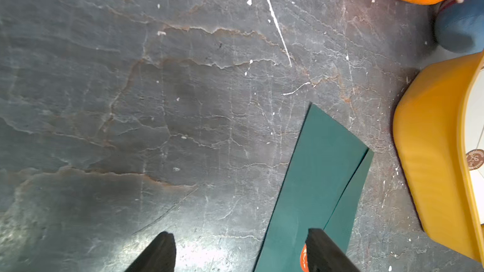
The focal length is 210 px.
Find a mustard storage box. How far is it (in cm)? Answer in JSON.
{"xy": [432, 105], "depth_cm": 21.0}
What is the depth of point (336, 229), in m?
0.21
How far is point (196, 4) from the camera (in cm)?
13.4
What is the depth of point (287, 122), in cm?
17.4
